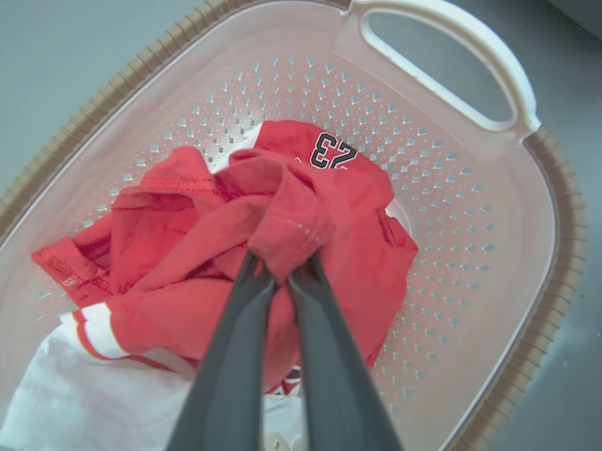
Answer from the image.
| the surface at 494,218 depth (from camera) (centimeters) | 18.4 |
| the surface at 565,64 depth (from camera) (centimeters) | 32.4 |
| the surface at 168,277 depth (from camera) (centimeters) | 12.9 |
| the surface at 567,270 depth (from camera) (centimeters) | 13.9 |
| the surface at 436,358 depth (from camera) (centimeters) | 17.9 |
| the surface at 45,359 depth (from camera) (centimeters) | 14.2 |
